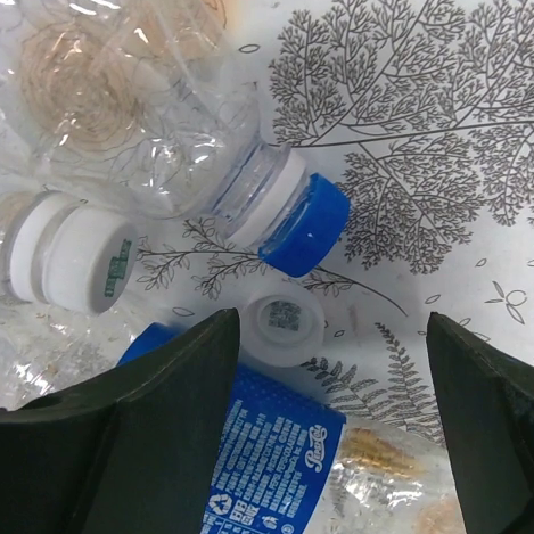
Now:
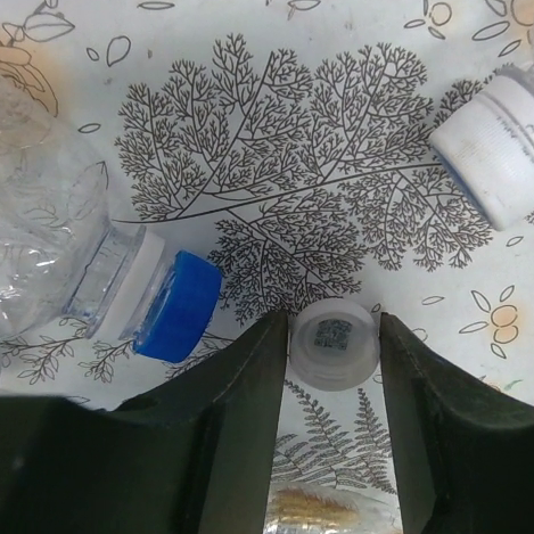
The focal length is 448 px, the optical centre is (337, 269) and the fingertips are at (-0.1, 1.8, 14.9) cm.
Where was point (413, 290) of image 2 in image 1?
[522, 250]
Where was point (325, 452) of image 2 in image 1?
[401, 403]
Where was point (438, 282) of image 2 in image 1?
out of view
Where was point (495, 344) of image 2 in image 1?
out of view
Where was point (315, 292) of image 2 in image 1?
[426, 237]
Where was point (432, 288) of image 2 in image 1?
out of view
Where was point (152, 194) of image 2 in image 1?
[292, 119]
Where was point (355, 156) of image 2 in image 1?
[492, 104]
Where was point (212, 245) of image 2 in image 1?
[337, 176]
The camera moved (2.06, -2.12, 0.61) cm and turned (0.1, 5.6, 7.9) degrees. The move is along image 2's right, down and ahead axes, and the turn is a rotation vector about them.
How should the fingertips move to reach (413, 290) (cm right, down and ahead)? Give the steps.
Same point in image 1: (522, 250)
Lens distortion: small
Without the rotation = (522, 250) rotated by (-0.1, -5.6, -7.9) degrees = (469, 230)
Shift in y = 230 - 290 = -60 px
Pixels from centre = 230 - 269 = -39 px
Depth = (focal length · move down - pixels from centre · move ahead) / shift = (448 · (-2.12) - (-39) · 0.61) / (-60) = (-949.76 - (-23.79)) / (-60) = -925.97 / (-60) = 15.4 cm
Right of the camera = (x - centre x) · depth / focal length = (413 - 337) · 15.4 / 448 = 2.6 cm
Down from the camera = (y - centre y) · depth / focal length = (290 - 269) · 15.4 / 448 = 0.7 cm
Offset = (right, down, depth) - fingertips = (2.6, 0.7, 15.4) - (-0.1, 1.8, 14.9) = (2.7, -1.1, 0.5) cm
Between the fingers? maybe
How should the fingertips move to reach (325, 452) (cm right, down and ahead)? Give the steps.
Same point in image 1: (401, 403)
Lens distortion: small
Without the rotation = (401, 403) rotated by (-0.1, -5.6, -7.9) degrees = (375, 395)
Shift in y = 395 - 452 = -57 px
Pixels from centre = 395 - 269 = 126 px
Depth = (focal length · move down - pixels from centre · move ahead) / shift = (448 · (-2.12) - 126 · 0.61) / (-57) = (-949.76 - 76.86) / (-57) = -1026.62 / (-57) = 18.0 cm
Right of the camera = (x - centre x) · depth / focal length = (325 - 337) · 18.0 / 448 = -0.5 cm
Down from the camera = (y - centre y) · depth / focal length = (452 - 269) · 18.0 / 448 = 7.4 cm
Offset = (right, down, depth) - fingertips = (-0.5, 7.4, 18.0) - (-0.1, 1.8, 14.9) = (-0.4, 5.6, 3.1) cm
Between the fingers? no
